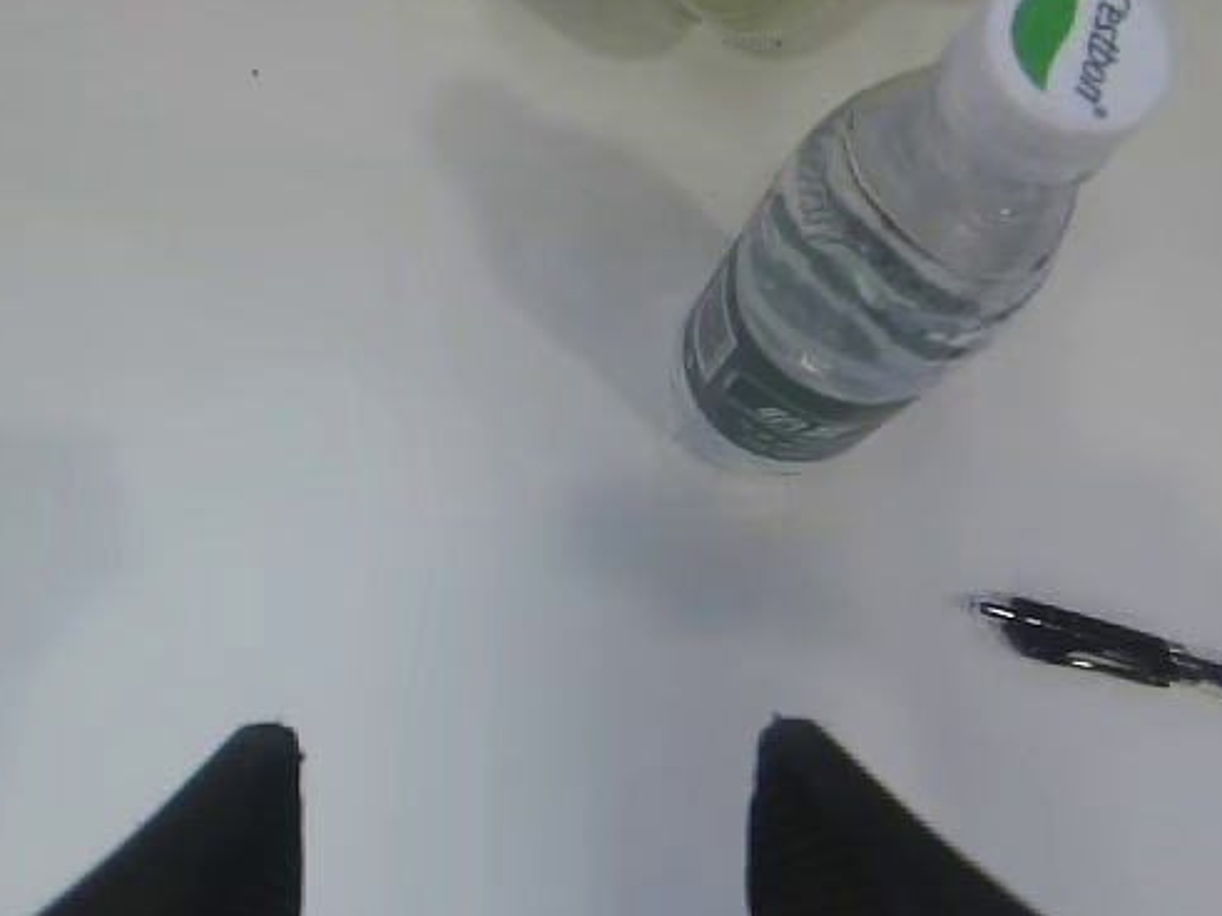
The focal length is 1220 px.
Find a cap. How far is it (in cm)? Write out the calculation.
Position in the image: (1054, 73)
Opposite edges: (988, 7), (1124, 136)
Size in pixels = sqrt((1124 - 988)^2 + (136 - 7)^2) = 187 px
Real size: about 2.9 cm
Distance from the camera = focal length * real size / size in pixels = 1220 * 2.9 / 187 = 18.9 cm
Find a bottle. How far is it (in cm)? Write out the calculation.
Position in the image: (909, 227)
Opposite edges: (819, 126), (1013, 309)
Size in pixels = sqrt((1013 - 819)^2 + (309 - 126)^2) = 267 px
Real size: about 5.3 cm
Distance from the camera = focal length * real size / size in pixels = 1220 * 5.3 / 267 = 24.2 cm
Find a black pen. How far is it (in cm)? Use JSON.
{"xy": [1046, 633], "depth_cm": 34.7}
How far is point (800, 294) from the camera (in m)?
0.26
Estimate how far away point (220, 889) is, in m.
0.09
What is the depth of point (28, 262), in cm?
34.6
